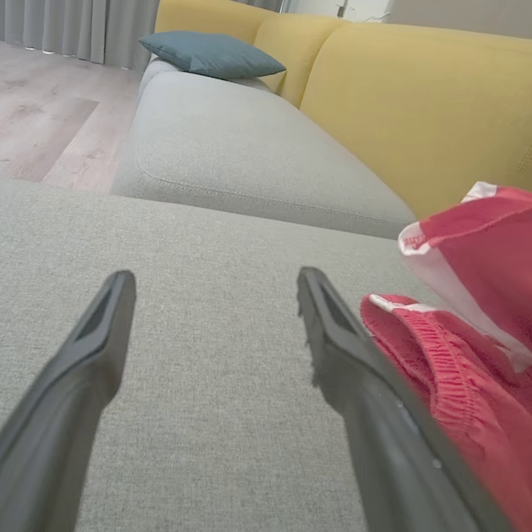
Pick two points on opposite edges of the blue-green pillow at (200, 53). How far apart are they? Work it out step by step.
Real size ≈ 64.0 cm
Edge pixels: (140, 43), (284, 67)
Size in the image = √((284 - 140)² + (67 - 43)²) = 146 px
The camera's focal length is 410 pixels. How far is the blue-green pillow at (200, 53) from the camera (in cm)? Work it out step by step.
Depth = focal length · real size / size in the image = 410 · 64.0 / 146 = 179.7 cm
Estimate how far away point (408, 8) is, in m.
1.594
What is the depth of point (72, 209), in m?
0.429
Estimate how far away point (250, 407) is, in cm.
24.8
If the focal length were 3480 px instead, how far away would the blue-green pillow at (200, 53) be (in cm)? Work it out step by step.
Depth = focal length · real size / size in the image = 3480 · 64.0 / 146 = 1525.5 cm
